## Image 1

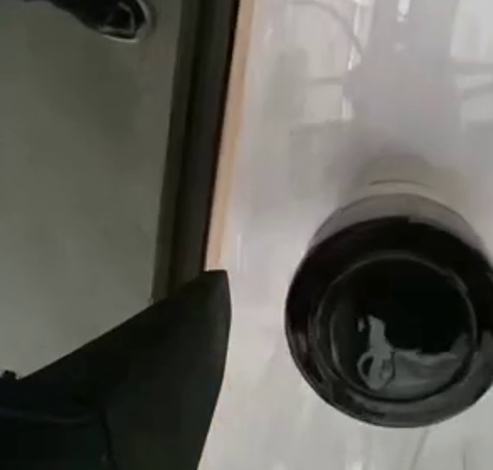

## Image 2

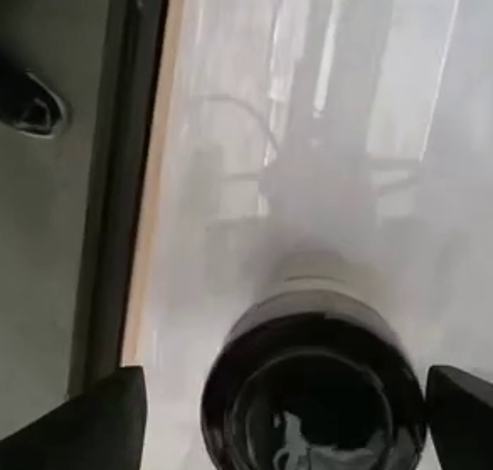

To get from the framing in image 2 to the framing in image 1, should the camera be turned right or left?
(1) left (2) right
(1)
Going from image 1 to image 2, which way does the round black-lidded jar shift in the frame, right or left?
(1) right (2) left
(2)
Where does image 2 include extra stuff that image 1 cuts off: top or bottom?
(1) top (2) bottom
(1)
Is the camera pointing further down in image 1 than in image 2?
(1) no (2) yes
(2)
